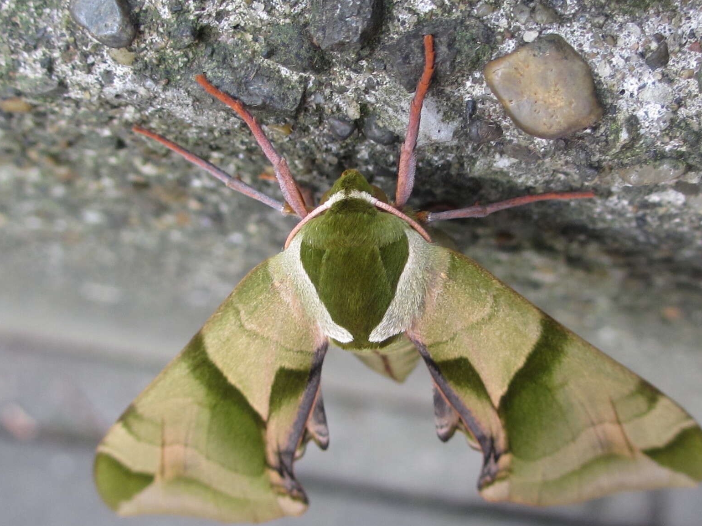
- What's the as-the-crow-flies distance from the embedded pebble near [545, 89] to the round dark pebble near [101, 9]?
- about 47 millimetres
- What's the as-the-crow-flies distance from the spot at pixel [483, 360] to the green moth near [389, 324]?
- about 12 millimetres
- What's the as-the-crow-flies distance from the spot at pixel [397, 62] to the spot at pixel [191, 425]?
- about 48 millimetres
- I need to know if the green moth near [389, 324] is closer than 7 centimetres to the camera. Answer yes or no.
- no
